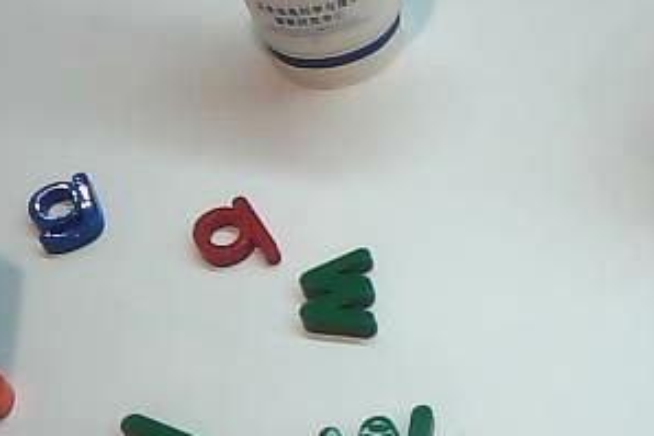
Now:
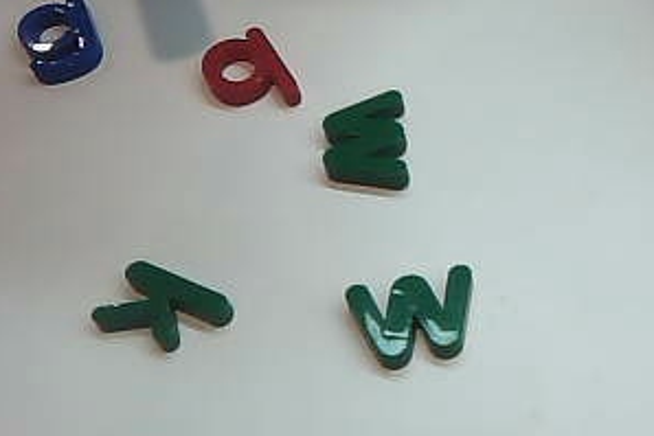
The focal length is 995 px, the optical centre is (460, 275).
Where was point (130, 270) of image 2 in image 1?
[126, 422]
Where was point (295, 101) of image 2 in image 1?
[275, 261]
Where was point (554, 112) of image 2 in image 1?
[506, 262]
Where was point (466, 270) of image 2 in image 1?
[427, 409]
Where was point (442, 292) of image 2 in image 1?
[406, 431]
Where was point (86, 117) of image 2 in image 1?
[88, 282]
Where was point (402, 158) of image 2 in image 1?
[370, 309]
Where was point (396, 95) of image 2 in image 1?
[364, 252]
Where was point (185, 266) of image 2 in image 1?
[175, 416]
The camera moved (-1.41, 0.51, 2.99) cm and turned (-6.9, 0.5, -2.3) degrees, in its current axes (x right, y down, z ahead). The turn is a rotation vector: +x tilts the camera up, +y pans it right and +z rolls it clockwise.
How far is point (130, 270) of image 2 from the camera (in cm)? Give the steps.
In image 1: (126, 422)
Lens distortion: small
Without the rotation = (126, 422) rotated by (6.9, -0.5, 2.3) degrees = (116, 288)
Parallax in y = 288 - 270 = 18 px
Pixels from centre = 288 - 275 = 13 px
Depth = (focal length × move down - pixels from centre × move ahead) / parallax = (995 × 0.51 - 13 × 2.99) / 18 = (507.45 - 38.87) / 18 = 468.58 / 18 = 26.0 cm
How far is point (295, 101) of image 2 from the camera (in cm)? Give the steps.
In image 1: (275, 261)
Lens distortion: small
Without the rotation = (275, 261) rotated by (6.9, -0.5, 2.3) degrees = (267, 133)
Parallax in y = 133 - 101 = 32 px
Pixels from centre = 133 - 275 = -142 px
Depth = (focal length × move down - pixels from centre × move ahead) / parallax = (995 × 0.51 - (-142) × 2.99) / 32 = (507.45 - (-424.58)) / 32 = 932.03 / 32 = 29.1 cm
